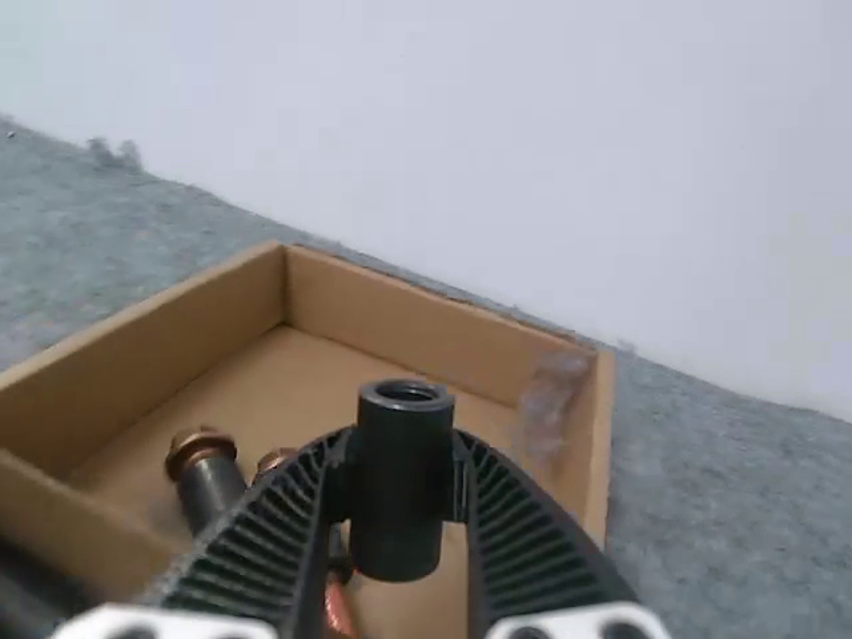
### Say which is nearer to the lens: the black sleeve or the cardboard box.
The black sleeve.

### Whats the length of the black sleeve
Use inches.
Around 1.5 inches.

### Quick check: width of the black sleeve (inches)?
Around 0.8 inches.

